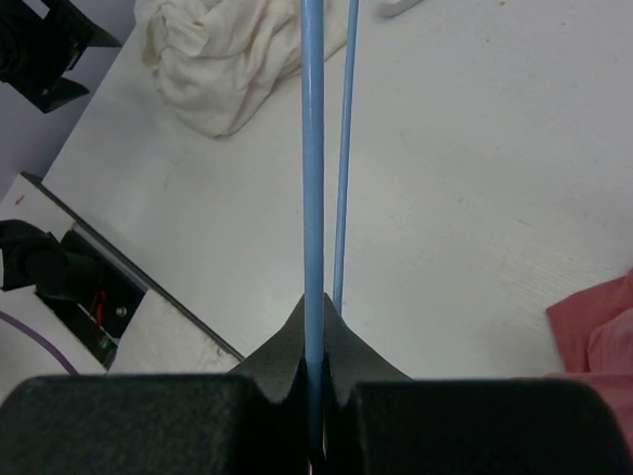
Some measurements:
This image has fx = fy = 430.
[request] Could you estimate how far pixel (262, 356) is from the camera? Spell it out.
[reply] Eighty-nine millimetres.
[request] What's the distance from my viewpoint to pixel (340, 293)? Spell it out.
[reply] Four hundred fifty-seven millimetres.
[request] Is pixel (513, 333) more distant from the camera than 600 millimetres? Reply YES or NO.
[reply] NO.
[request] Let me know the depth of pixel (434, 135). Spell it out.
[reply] Four hundred sixty-two millimetres.
